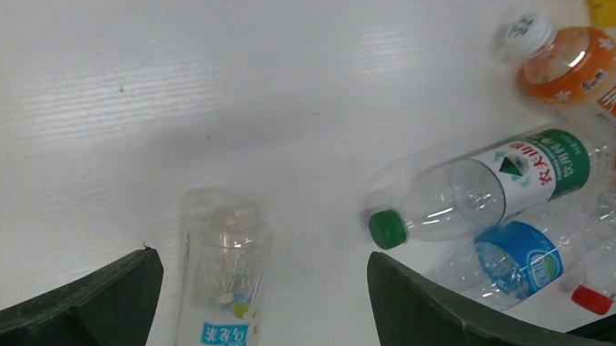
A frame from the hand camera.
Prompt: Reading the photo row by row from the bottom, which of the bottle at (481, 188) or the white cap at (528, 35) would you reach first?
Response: The bottle.

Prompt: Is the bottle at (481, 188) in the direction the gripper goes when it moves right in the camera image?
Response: Yes.

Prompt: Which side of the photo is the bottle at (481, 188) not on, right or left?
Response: Left.

